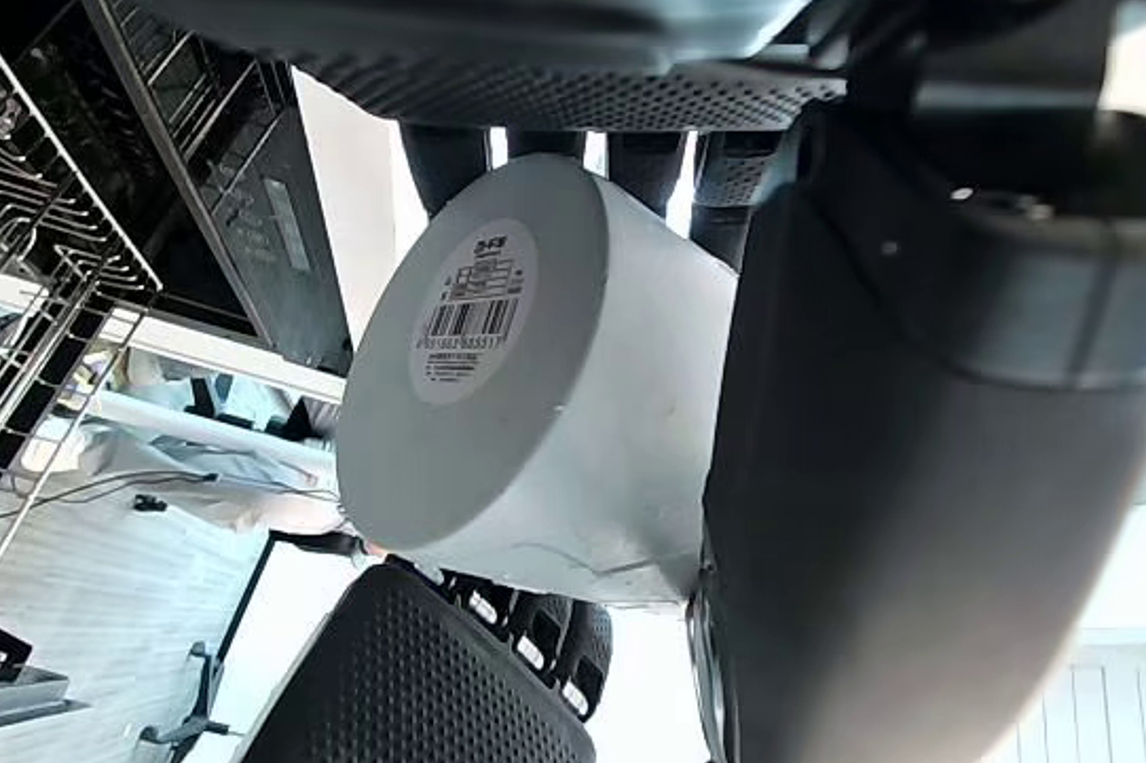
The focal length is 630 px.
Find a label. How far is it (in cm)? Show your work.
Pixel: (483, 292)
Opposite edges: (434, 403), (517, 220)
Apparent size = √((517 − 434)² + (403 − 220)²) = 201 px
True size ≈ 3.2 cm
Depth = focal length × true size ÷ apparent size = 630 × 3.2 ÷ 201 = 10.0 cm
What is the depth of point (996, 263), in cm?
4.2
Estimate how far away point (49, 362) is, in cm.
56.8
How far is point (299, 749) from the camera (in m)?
0.119
